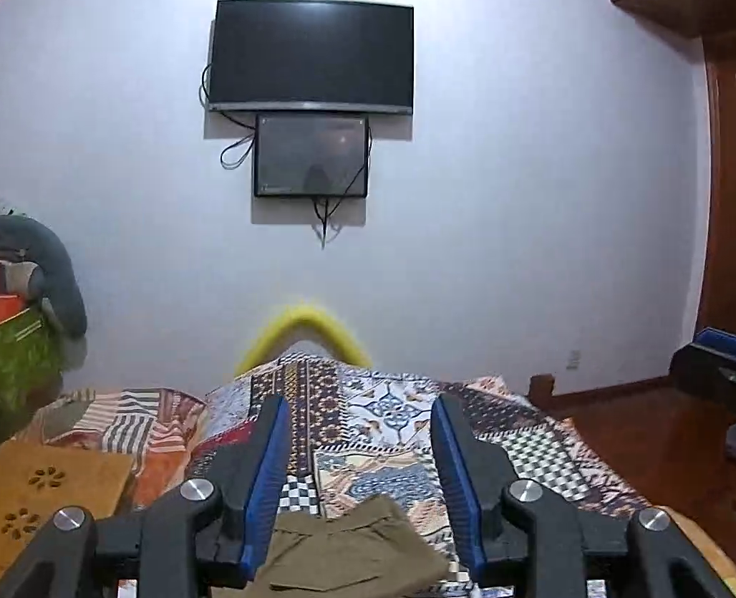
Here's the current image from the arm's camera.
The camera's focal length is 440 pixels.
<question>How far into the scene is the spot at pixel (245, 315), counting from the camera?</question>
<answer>1.60 meters</answer>
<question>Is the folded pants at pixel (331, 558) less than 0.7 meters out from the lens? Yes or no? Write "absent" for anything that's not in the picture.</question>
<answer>yes</answer>
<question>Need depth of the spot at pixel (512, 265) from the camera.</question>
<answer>1.77 meters</answer>
